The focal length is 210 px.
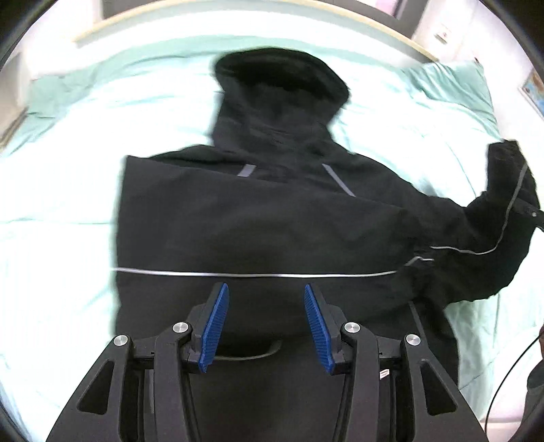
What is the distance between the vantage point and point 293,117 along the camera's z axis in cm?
33.4

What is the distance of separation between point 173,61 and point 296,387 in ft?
2.455

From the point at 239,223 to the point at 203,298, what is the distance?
100 mm

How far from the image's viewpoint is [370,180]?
0.314 meters

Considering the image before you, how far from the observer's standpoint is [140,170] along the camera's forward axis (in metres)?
0.259

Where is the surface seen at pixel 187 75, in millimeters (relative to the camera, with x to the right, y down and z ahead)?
(-205, -388, 392)

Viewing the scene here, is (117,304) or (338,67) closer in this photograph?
(117,304)

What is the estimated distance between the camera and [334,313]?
8.7cm

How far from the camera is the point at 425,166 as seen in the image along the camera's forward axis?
0.380m

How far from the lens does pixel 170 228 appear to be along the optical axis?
235mm

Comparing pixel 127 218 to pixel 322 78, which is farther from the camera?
pixel 322 78

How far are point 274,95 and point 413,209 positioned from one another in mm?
339

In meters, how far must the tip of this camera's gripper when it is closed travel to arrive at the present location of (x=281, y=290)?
0.104

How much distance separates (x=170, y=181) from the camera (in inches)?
10.27

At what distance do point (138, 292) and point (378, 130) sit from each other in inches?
21.57

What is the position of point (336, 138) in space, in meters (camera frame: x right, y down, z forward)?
(0.134, -0.182, 0.373)

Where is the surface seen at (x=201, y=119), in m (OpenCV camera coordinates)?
(-0.126, -0.208, 0.341)

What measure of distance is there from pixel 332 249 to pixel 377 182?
15.8 cm

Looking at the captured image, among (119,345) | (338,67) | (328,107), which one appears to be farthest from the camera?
(338,67)

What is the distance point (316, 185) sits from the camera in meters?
0.297

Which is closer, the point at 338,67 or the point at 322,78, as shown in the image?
the point at 322,78

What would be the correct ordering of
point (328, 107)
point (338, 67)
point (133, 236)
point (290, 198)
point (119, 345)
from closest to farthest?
point (119, 345) → point (133, 236) → point (290, 198) → point (328, 107) → point (338, 67)

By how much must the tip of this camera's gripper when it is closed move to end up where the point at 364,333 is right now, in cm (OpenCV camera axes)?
(3.9, 0.6, -6.0)

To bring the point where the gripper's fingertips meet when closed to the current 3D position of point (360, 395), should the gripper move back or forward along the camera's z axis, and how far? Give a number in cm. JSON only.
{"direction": "back", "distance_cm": 8.7}

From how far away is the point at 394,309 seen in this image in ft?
0.747

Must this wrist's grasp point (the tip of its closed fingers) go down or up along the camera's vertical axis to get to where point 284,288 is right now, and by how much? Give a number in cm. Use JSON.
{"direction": "down", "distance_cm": 3.1}

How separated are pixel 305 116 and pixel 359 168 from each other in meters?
0.135
